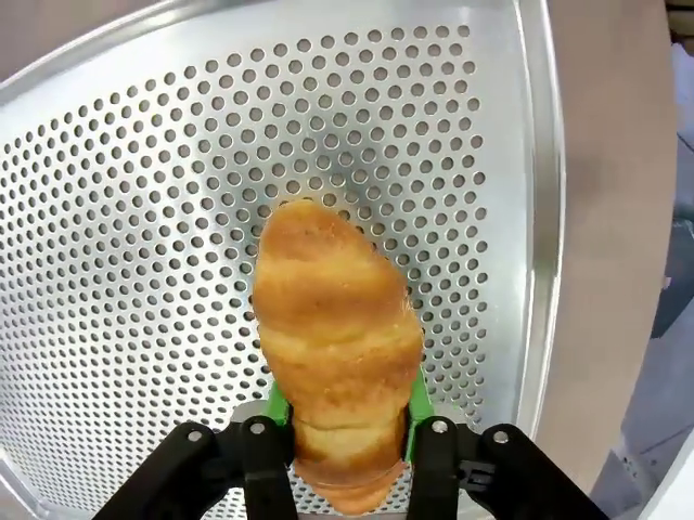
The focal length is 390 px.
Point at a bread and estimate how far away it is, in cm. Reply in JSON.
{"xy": [341, 330], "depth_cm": 10.4}
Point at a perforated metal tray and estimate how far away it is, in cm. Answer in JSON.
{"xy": [155, 140], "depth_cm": 12.8}
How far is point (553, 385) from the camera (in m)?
0.18
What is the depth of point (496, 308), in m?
0.16
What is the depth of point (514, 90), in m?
0.13
